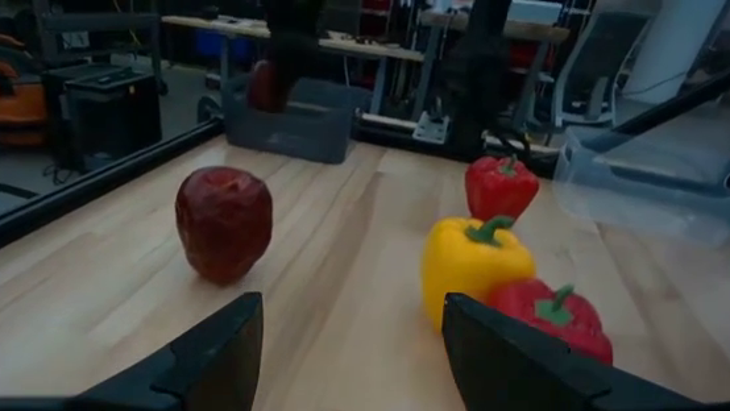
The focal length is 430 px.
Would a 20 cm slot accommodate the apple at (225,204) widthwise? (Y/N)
Y

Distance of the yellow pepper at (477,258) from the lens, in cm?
27.3 cm

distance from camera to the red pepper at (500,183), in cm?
42.8 cm

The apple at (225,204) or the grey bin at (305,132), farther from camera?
the grey bin

